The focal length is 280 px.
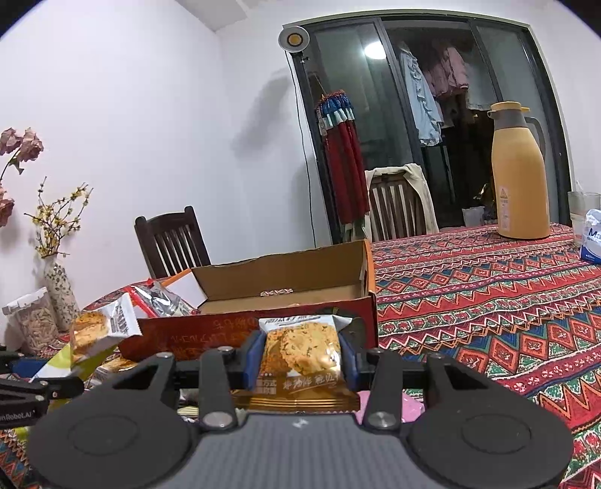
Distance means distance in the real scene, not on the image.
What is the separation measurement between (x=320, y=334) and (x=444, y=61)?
316.0cm

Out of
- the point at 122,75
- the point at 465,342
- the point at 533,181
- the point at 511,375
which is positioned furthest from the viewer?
the point at 122,75

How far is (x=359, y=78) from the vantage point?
1785mm

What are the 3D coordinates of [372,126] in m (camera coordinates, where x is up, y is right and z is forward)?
(1.102, 0.542, 1.881)

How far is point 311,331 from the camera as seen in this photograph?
0.137 meters

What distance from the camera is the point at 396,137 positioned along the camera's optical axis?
6.095ft

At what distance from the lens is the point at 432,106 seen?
6.896ft

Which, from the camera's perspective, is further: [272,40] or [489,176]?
[489,176]

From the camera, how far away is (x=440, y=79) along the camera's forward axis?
214.7 cm

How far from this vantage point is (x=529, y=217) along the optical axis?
1.465 ft

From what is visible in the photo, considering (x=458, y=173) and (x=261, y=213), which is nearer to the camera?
(x=261, y=213)

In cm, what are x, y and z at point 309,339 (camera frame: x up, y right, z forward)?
(-3.3, 0.4, 13.3)

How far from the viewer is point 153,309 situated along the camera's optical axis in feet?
0.963

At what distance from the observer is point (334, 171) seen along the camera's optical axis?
1.533m

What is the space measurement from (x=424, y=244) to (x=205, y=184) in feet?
4.386

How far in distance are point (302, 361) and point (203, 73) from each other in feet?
6.950

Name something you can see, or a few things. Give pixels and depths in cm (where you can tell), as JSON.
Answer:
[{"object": "yellow thermos", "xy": [520, 173], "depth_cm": 43.3}, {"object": "tissue pack", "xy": [591, 236]}, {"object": "patterned tablecloth", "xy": [488, 301], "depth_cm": 28.5}, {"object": "box", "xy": [255, 327]}, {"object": "glass", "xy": [582, 210]}, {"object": "oat-crisp packet", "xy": [302, 354], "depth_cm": 12.4}]

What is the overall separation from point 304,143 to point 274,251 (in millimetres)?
838
